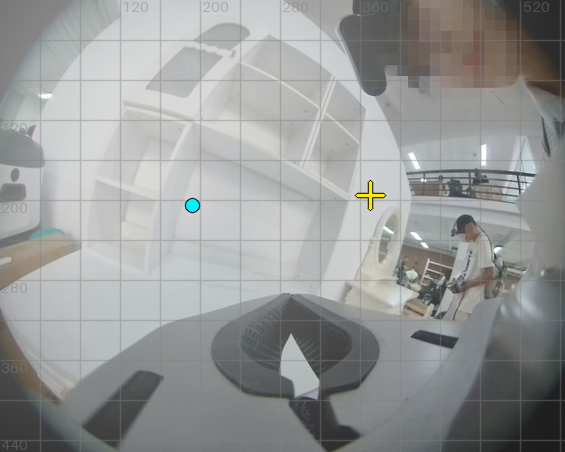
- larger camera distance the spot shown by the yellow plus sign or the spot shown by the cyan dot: The spot shown by the yellow plus sign
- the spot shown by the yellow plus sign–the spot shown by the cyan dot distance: 133.1 cm
